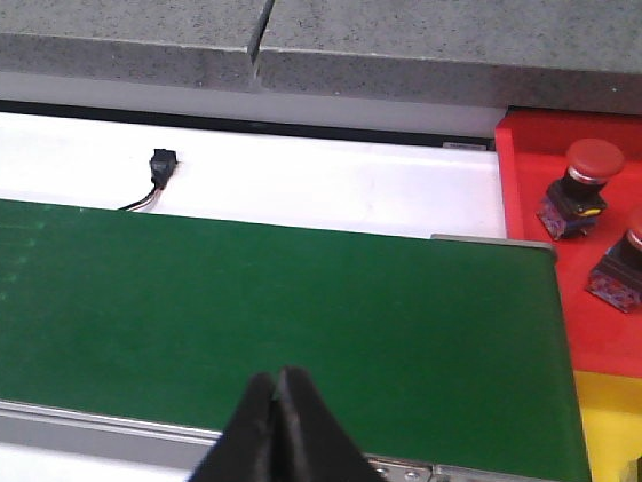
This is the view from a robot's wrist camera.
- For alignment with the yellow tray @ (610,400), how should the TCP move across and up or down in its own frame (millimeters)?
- right 208 mm, down 136 mm
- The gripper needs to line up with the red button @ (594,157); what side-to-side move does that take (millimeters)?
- right 220 mm
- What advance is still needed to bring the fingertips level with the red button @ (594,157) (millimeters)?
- 301 mm
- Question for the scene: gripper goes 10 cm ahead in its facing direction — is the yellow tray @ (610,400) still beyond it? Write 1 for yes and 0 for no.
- 1
